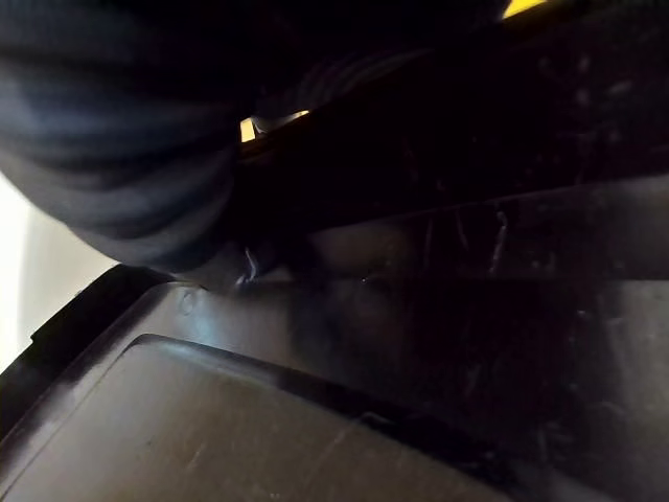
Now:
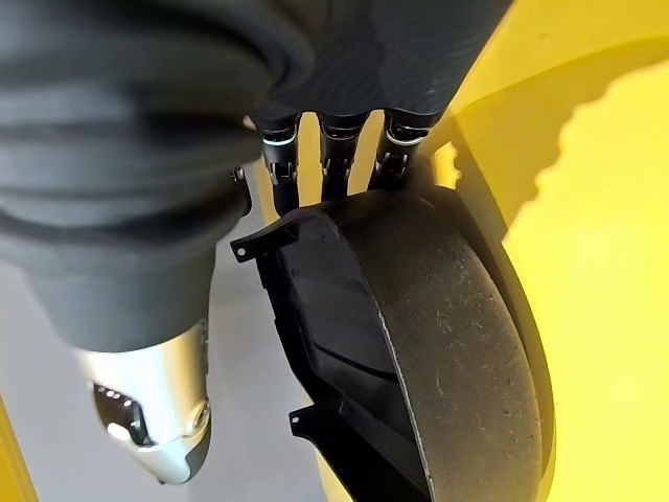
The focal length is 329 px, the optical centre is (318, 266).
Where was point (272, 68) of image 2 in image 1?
on the gripper
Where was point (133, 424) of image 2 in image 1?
moved
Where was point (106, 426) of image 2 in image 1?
moved
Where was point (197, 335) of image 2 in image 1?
on the gripper
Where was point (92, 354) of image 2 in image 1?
moved
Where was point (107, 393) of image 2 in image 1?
moved
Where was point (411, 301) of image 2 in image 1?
moved
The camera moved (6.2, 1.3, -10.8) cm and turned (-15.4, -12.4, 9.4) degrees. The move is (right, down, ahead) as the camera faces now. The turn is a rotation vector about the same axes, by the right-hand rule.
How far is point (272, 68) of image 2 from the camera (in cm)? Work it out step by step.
Match in image 1: it moves with the camera, so can't triangulate
Depth by eye ≈ 5.3 cm
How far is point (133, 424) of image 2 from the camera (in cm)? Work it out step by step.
Match in image 1: it moved, so can't triangulate
Depth by eye ≈ 8.4 cm
